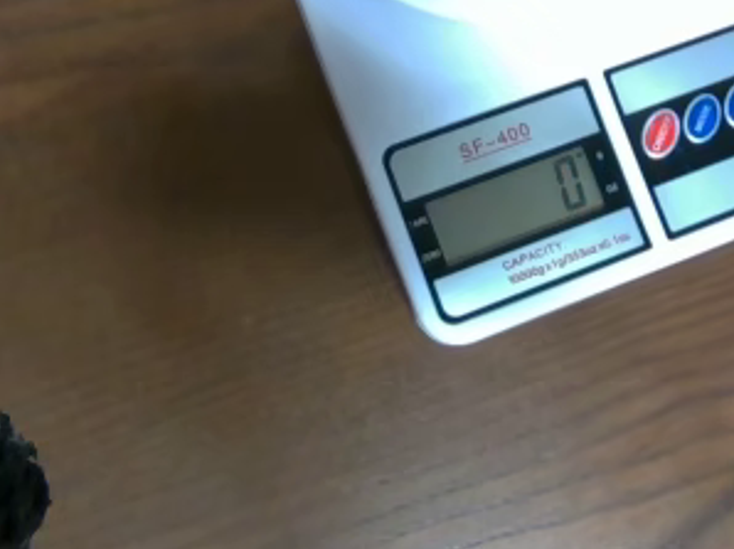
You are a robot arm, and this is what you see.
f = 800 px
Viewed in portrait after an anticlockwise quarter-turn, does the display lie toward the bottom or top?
top
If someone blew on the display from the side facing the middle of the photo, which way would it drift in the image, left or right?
right
